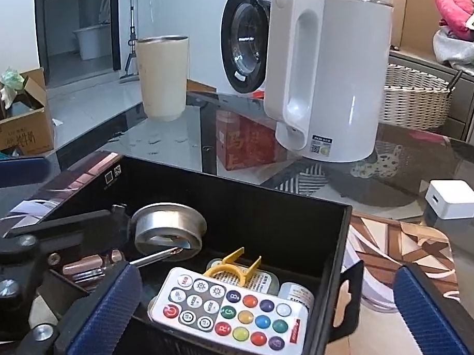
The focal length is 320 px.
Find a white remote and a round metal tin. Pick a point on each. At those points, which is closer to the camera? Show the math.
White remote: at (230, 314), depth ≈ 16.3 cm
Round metal tin: at (168, 227), depth ≈ 20.0 cm
Depths: 16.3 < 20.0
Closer to the camera: white remote
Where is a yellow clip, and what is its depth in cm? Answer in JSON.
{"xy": [242, 269], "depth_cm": 20.6}
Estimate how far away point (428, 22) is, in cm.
126.1
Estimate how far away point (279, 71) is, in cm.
31.6
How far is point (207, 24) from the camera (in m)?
1.623
